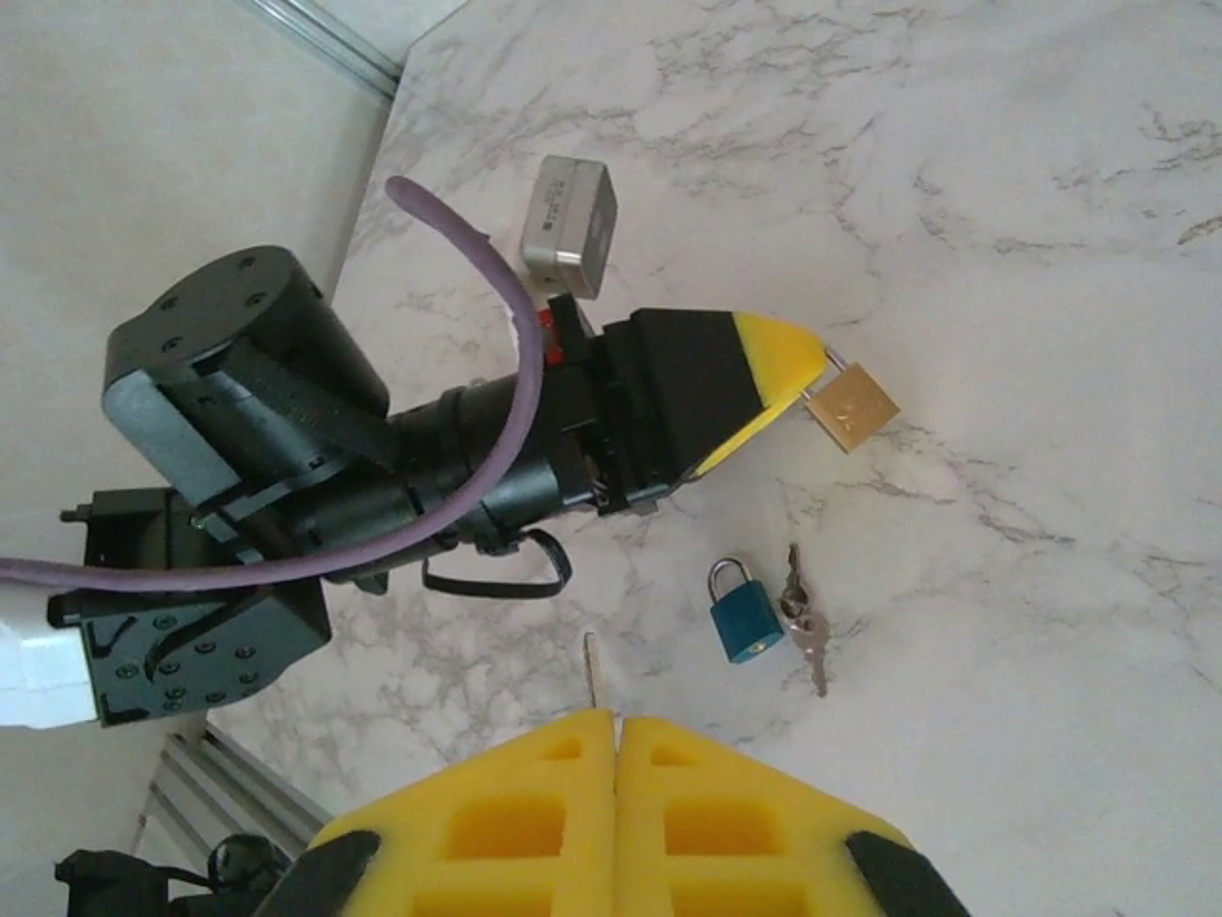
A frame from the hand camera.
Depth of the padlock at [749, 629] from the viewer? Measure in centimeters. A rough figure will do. Roughly 29cm.
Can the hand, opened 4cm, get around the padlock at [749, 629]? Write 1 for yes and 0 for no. 1
